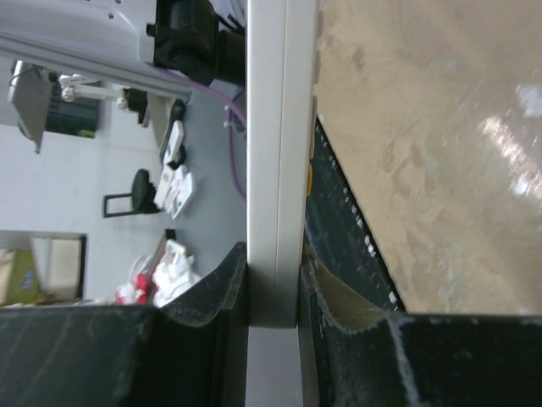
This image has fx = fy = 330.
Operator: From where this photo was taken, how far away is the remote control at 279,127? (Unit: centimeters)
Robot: 9.8 centimeters.
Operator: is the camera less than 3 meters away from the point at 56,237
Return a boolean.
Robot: True
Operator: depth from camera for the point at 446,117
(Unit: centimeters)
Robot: 22.5 centimeters.
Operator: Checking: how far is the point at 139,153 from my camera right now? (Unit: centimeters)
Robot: 283.5 centimeters.
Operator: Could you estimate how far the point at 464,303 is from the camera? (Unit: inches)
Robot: 8.1 inches.
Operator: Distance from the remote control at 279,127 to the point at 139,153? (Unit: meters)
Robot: 3.015 meters.
